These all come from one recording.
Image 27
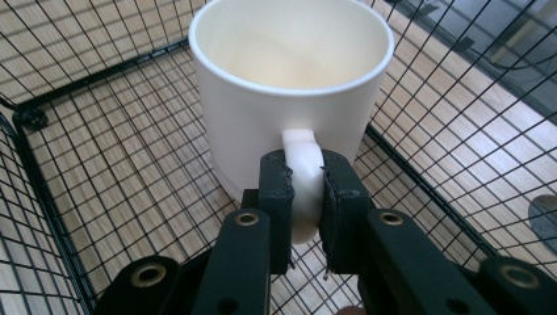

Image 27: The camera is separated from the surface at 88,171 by 0.18m.
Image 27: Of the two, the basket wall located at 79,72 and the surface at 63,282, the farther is the basket wall located at 79,72.
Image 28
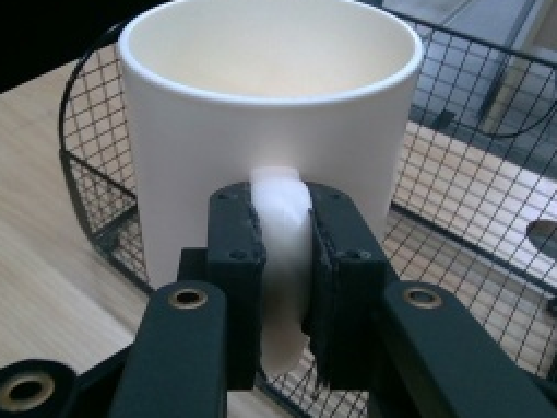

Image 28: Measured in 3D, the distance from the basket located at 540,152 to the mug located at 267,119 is 1.54m.
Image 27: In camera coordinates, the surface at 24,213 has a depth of 0.17m.
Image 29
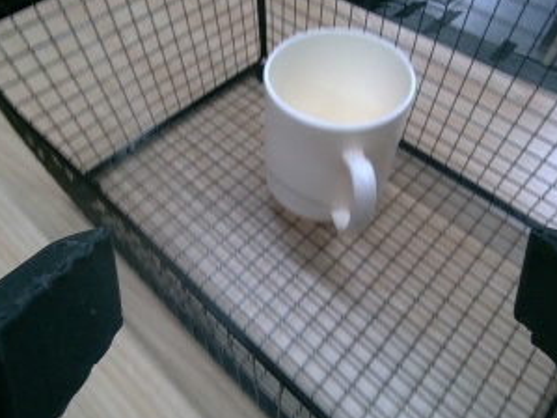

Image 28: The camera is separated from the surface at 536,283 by 0.38m.
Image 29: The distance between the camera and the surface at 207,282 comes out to 0.26m.
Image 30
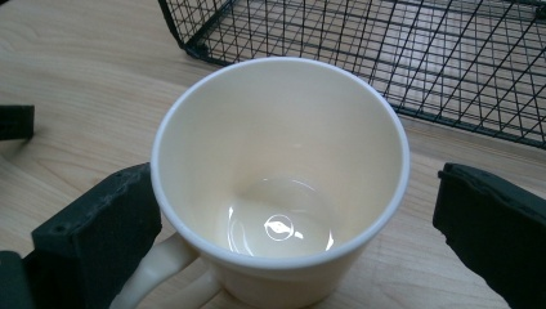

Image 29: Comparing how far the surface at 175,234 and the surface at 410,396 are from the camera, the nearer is the surface at 410,396.
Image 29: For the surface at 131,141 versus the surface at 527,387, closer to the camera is the surface at 527,387.
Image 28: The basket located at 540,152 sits 1.43m from the camera.
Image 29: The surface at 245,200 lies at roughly 0.29m from the camera.
